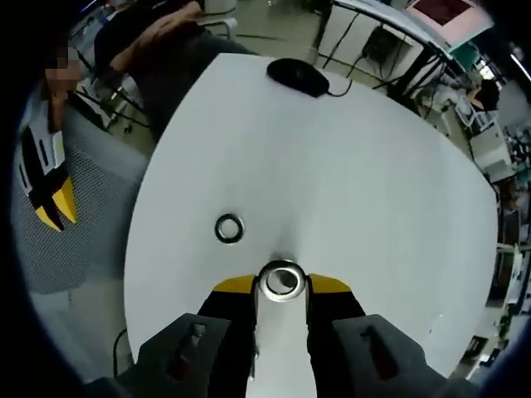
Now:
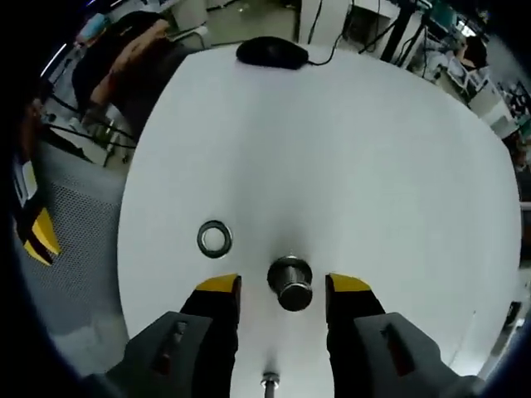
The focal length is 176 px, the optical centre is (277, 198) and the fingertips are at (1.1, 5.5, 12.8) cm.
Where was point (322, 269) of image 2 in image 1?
[308, 268]
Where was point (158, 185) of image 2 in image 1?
[181, 174]
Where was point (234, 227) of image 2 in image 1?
[247, 220]
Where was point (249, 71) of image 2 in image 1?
[275, 89]
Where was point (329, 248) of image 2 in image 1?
[316, 252]
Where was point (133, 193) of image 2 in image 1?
[155, 177]
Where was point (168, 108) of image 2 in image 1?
[197, 104]
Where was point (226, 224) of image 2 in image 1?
[240, 218]
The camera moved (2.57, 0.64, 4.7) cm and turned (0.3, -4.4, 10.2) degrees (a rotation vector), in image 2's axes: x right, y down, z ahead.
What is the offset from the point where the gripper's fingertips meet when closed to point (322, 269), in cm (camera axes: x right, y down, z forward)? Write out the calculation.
Match in image 1: (308, 268)
Lens distortion: small
With the camera's turn undone = (308, 268) rotated by (-0.3, 4.4, -10.2) degrees = (335, 262)
Shift in x = 335 − 322 = 13 px
Pixels from centre = 335 − 277 = 58 px
Depth = (focal length × move right − pixels from centre × move ahead) / shift = (176 × 2.57 − 58 × 4.7) / 13 = (452.32 − 272.6) / 13 = 179.72 / 13 = 13.8 cm
Right of the camera ≈ 3.8 cm
Down from the camera ≈ 6.1 cm
Offset = (right, down, depth) − fingertips = (3.8, 6.1, 13.8) − (1.1, 5.5, 12.8) = (2.7, 0.6, 1.0) cm
Is that point where the fingertips would close? maybe
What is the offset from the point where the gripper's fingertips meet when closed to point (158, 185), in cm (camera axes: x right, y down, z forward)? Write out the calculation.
Match in image 1: (181, 174)
Lens distortion: too large to triangulate
Depth ≈ 16.9 cm
Right of the camera ≈ -13.8 cm
Down from the camera ≈ -1.5 cm
Offset = (right, down, depth) − fingertips = (-13.8, -1.5, 16.9) − (1.1, 5.5, 12.8) = (-14.9, -7.0, 4.1) cm
Is that point where the fingertips would close? no
